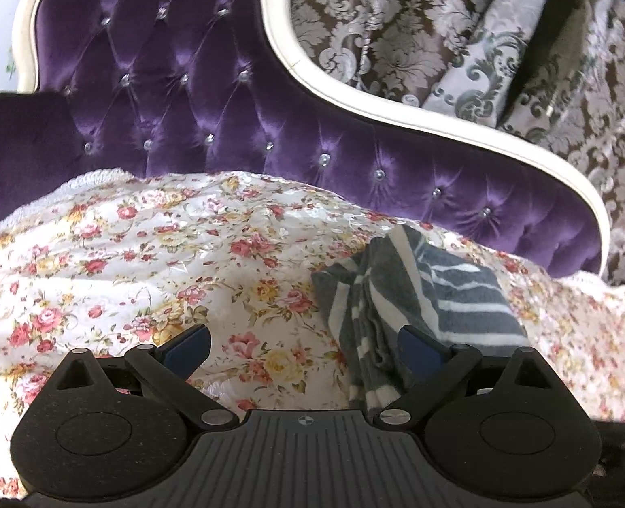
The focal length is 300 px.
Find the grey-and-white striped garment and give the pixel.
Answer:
[422, 297]

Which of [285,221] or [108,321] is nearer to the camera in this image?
[108,321]

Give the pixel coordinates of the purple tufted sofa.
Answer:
(211, 122)

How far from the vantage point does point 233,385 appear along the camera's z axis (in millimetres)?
179

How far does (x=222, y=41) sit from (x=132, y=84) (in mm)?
156

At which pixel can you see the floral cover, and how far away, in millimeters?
(147, 272), 247 millimeters

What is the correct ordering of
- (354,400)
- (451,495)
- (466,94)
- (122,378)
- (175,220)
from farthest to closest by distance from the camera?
(466,94) → (175,220) → (354,400) → (122,378) → (451,495)

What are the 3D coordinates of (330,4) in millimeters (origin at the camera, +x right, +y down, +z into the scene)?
(31, -380, 341)

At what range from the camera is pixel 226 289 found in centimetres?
24.9

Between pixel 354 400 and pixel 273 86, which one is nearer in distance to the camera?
pixel 354 400

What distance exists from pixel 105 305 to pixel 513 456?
273mm

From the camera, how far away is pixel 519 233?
1.350 feet

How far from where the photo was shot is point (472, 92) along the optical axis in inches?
14.05

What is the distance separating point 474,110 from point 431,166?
0.395ft

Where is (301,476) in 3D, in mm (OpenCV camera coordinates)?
(-2, 40, 43)

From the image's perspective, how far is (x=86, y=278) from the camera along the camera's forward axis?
8.77 inches

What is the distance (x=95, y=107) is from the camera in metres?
0.34

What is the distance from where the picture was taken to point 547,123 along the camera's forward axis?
1.012ft

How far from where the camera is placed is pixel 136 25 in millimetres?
301

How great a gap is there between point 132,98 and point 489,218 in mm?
595
